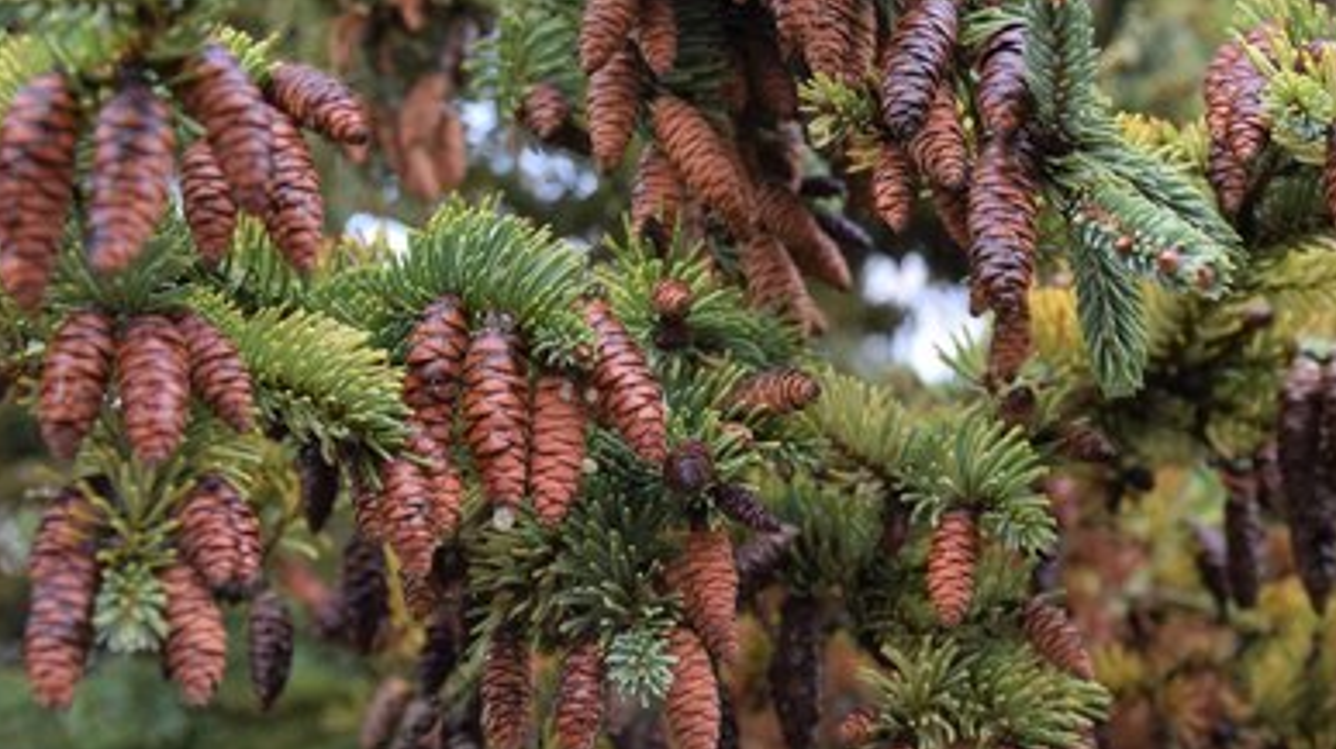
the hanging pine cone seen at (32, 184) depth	62.8 centimeters
